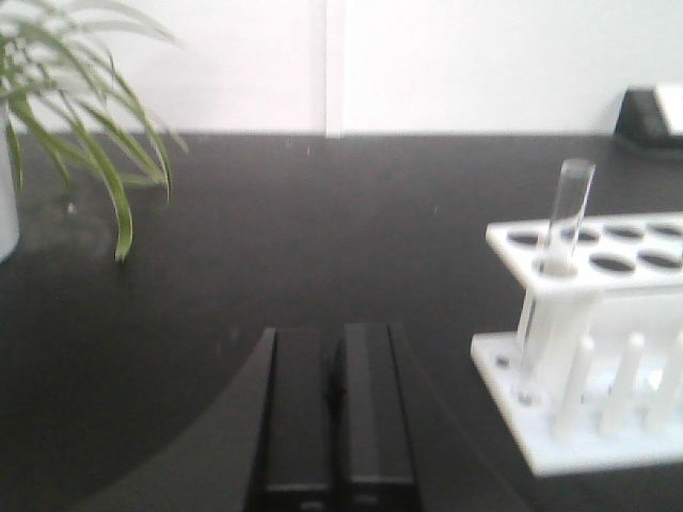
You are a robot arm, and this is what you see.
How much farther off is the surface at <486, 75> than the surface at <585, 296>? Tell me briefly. That's about 49.7 centimeters.
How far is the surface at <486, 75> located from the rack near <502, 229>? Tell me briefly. ~52.0 centimeters
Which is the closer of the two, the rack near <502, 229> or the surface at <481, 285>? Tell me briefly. Should be the rack near <502, 229>.
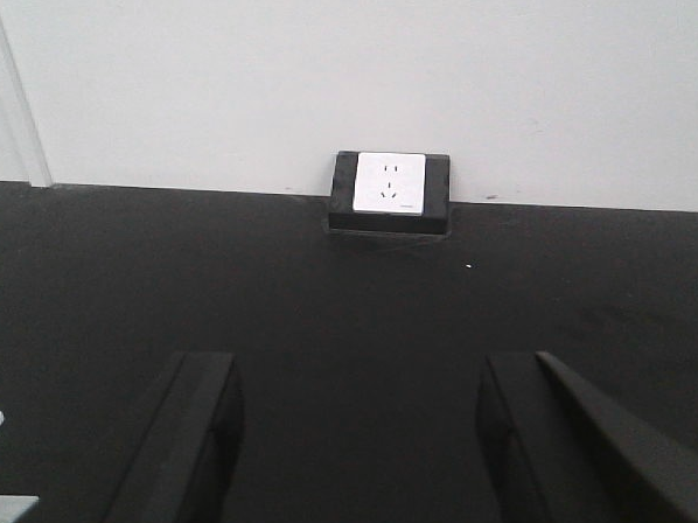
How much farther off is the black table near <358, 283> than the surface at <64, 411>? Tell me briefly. That's about 13.6 centimeters.
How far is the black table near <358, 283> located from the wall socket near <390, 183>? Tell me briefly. ~15.2 centimeters
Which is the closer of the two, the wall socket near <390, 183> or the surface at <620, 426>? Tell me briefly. Should be the surface at <620, 426>.
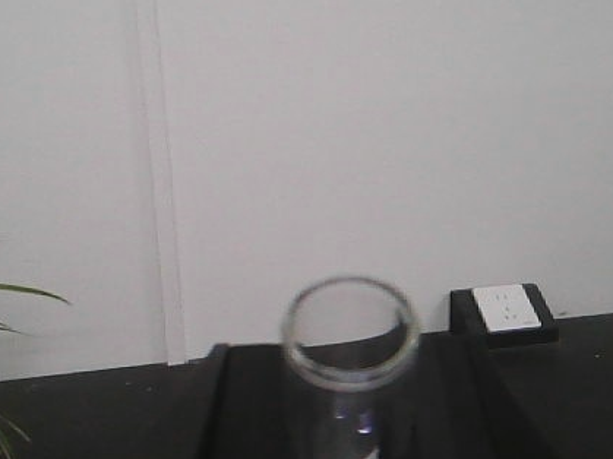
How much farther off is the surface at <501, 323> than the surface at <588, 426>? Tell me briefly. That's about 22.5 centimeters.
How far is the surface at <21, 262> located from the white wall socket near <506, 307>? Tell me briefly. ~70.8 centimeters
